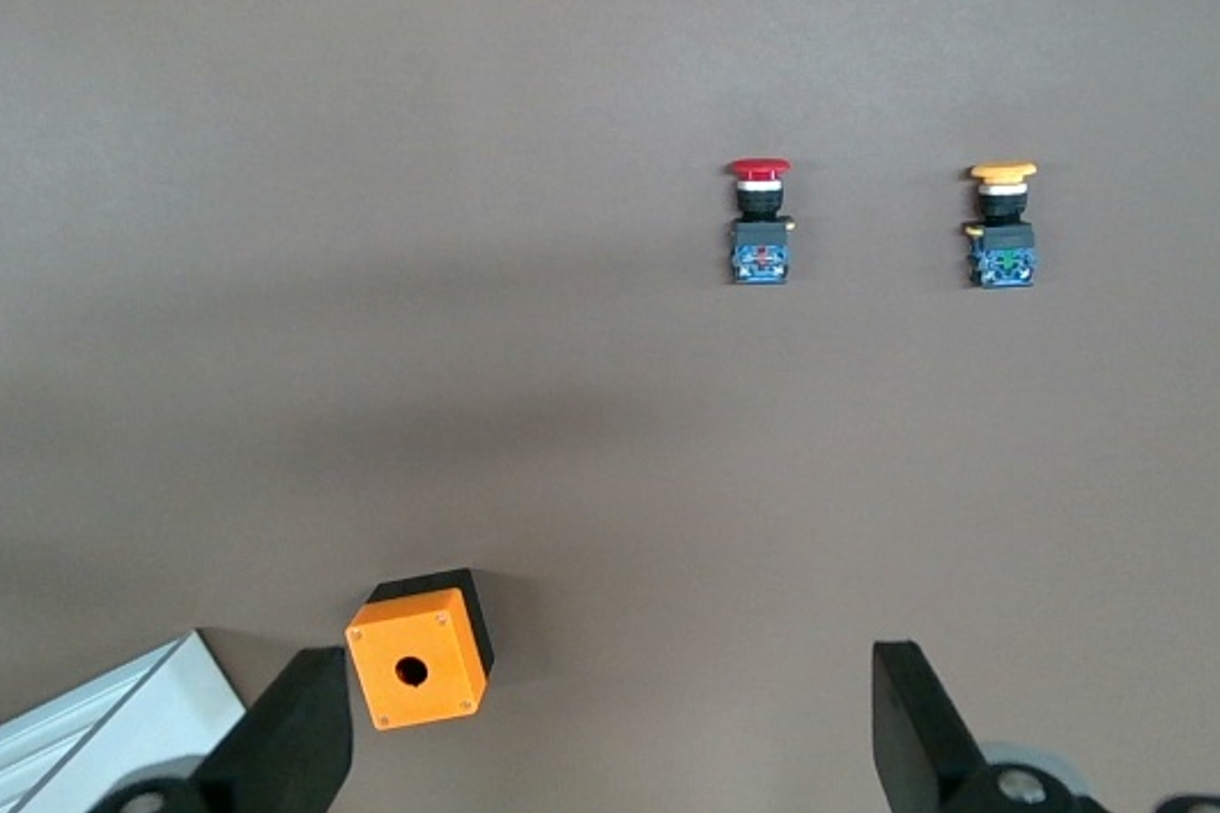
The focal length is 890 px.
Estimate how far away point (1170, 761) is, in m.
0.66
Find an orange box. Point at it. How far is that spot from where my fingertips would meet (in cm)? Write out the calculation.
Where the fingertips would meet: at (610, 660), depth ≈ 16.4 cm
Orange box: at (421, 653), depth ≈ 58.3 cm
Ahead = object depth - fingertip depth = 58.3 - 16.4 = 41.9 cm
Right of the fingertips ≈ -15.2 cm
Down from the fingertips ≈ 14.9 cm
Total distance = √(ahead² + right² + down²) = √(41.9² + (-15.2)² + 14.9²) = 47.0 cm
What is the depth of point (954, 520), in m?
0.62
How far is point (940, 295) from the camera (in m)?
0.59
